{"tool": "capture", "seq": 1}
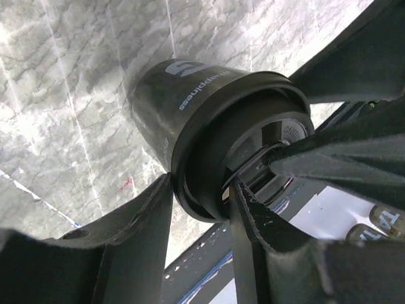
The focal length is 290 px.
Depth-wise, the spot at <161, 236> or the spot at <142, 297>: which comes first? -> the spot at <142, 297>
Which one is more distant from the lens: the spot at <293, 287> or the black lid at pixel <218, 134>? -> the black lid at pixel <218, 134>
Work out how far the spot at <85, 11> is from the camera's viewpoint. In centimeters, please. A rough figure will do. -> 17cm
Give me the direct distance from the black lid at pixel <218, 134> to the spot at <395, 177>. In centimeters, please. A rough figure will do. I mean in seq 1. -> 8cm
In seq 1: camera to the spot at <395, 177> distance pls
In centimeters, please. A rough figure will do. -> 12cm
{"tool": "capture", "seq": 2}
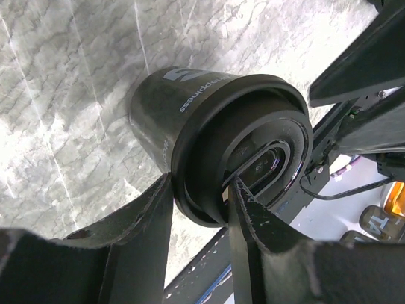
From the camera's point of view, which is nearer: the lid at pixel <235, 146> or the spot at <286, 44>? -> the lid at pixel <235, 146>
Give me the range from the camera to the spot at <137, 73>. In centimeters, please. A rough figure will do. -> 20cm
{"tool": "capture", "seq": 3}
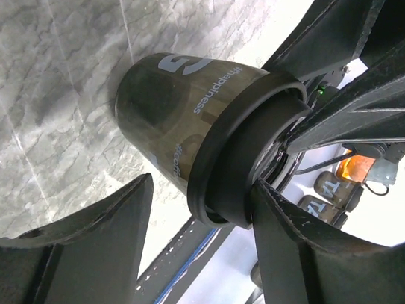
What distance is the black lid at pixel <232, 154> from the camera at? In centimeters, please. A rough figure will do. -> 13cm
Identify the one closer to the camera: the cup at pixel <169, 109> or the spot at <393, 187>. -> the cup at pixel <169, 109>
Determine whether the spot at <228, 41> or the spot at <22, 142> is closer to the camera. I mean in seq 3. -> the spot at <22, 142>
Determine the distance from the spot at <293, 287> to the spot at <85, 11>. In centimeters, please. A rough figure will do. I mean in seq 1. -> 18cm
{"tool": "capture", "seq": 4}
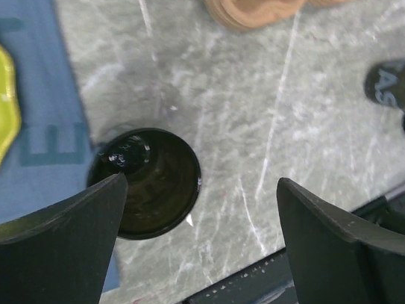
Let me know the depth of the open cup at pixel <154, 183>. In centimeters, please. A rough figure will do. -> 30cm
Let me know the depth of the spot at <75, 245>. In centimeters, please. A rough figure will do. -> 10cm
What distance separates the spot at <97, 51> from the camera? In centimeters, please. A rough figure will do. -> 28cm
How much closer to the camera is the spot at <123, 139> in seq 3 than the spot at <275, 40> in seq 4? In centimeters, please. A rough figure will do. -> 14cm
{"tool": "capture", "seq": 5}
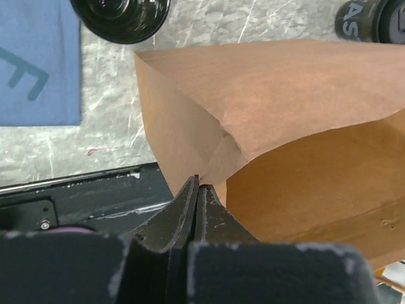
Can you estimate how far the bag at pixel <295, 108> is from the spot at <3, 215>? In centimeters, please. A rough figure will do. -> 40cm
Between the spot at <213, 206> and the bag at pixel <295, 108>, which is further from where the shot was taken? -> the bag at pixel <295, 108>
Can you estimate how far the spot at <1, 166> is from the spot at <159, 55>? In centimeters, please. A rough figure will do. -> 24cm
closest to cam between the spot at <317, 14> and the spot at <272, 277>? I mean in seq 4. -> the spot at <317, 14>
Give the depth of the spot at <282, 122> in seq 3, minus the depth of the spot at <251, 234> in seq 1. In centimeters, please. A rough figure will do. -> 5cm
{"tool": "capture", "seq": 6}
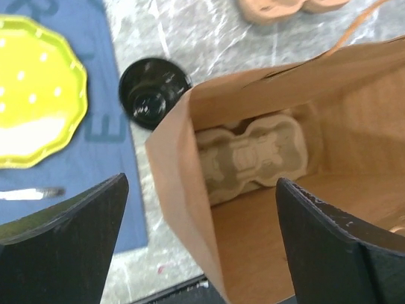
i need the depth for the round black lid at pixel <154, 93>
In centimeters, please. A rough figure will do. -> 42cm
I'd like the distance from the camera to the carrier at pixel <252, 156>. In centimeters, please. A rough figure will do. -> 44cm
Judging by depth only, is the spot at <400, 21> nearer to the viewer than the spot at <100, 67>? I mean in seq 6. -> no
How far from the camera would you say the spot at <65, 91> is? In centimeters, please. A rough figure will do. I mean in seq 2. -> 18cm
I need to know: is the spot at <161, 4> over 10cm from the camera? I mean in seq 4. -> yes
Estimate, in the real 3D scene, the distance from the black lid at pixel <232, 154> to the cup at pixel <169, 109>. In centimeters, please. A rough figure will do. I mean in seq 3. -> 4cm
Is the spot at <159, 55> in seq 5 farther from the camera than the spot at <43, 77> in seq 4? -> yes
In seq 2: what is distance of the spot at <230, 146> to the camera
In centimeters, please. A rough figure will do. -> 12cm
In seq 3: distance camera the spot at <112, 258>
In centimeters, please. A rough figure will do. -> 10cm
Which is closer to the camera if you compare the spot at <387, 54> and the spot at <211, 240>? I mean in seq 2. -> the spot at <387, 54>
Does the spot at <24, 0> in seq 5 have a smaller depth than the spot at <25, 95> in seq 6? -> yes
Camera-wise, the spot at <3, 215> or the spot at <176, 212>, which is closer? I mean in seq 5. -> the spot at <176, 212>
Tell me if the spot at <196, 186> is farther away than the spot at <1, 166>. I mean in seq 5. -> no
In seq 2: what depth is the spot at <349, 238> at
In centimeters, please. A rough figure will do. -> 65cm
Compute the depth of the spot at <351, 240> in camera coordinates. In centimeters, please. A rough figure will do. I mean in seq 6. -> 7cm
